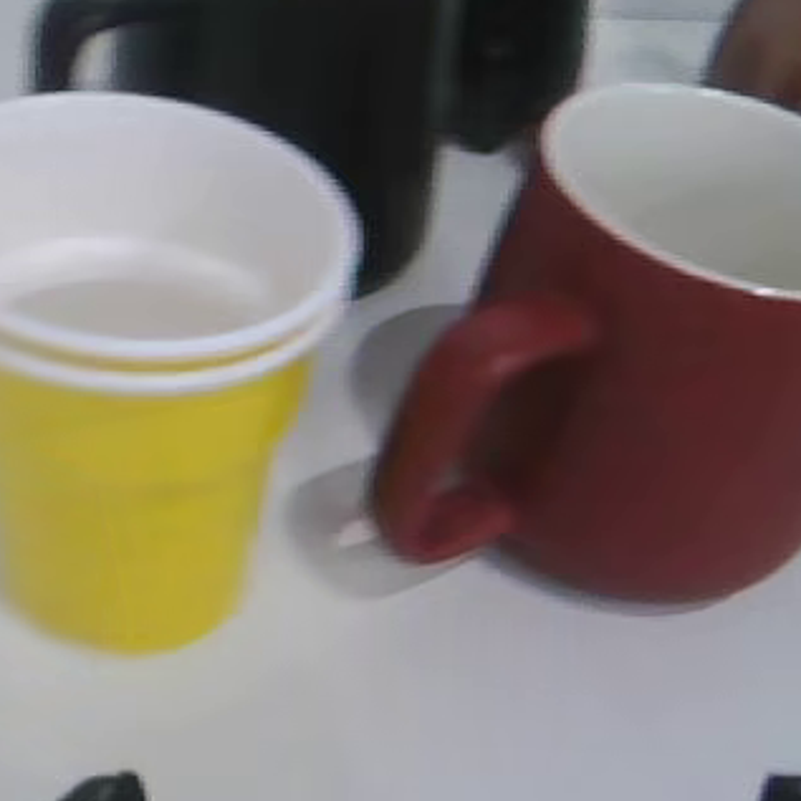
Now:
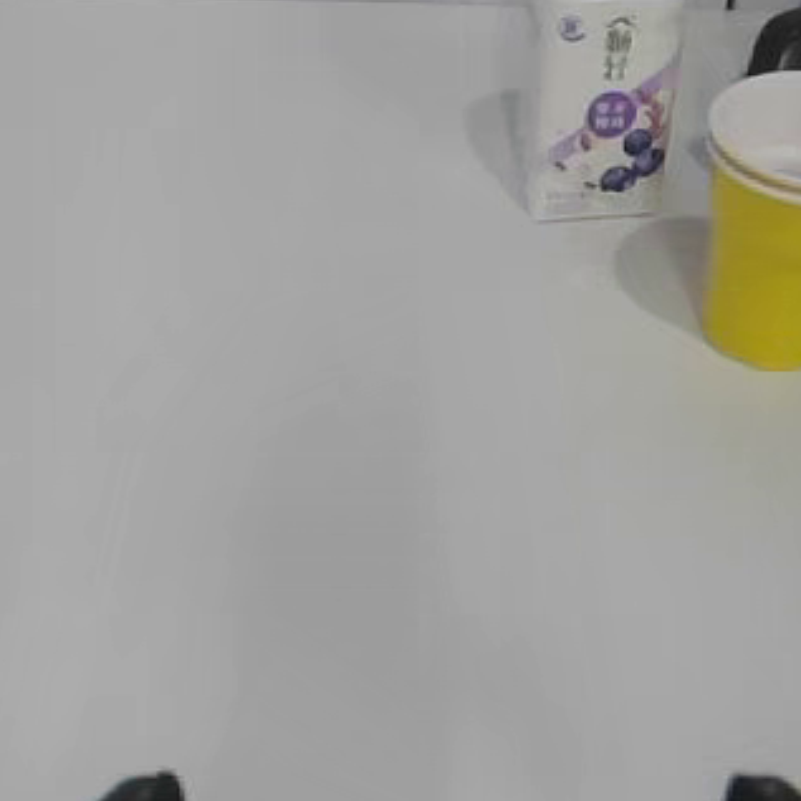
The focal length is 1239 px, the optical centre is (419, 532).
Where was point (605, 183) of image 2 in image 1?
out of view
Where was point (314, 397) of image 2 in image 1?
out of view
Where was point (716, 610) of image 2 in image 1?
out of view
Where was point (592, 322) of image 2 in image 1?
out of view
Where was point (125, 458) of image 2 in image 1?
out of view
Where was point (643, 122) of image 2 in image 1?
out of view
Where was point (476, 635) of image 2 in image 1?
out of view
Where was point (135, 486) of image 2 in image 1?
out of view
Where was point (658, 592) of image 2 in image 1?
out of view
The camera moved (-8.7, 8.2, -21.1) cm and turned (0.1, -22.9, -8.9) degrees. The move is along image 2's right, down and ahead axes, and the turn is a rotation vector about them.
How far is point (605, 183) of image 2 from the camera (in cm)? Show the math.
Match in image 1: out of view, so can't triangulate
Estimated depth ≈ 50.5 cm
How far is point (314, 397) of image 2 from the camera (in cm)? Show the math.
Match in image 1: out of view, so can't triangulate
Estimated depth ≈ 44.0 cm
